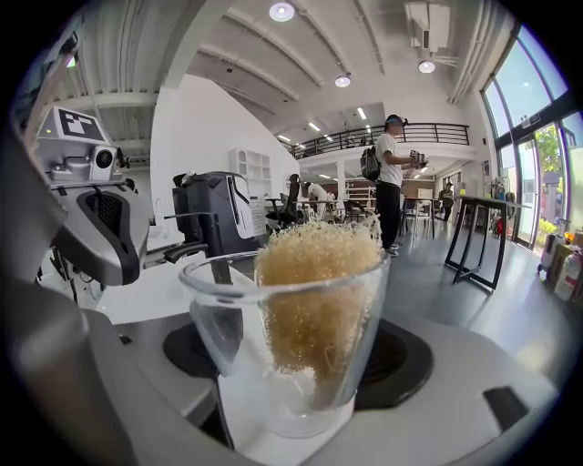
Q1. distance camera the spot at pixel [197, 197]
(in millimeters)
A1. 1256 mm.

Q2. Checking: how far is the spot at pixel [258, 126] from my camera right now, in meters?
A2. 2.906 m.

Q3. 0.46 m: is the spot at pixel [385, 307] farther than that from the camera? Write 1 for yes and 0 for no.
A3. 1

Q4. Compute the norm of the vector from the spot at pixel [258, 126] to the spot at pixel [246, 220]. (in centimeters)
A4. 292.0 cm.

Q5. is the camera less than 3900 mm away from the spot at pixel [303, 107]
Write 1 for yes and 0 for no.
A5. 0

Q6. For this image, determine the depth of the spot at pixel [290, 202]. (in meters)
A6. 2.328 m.

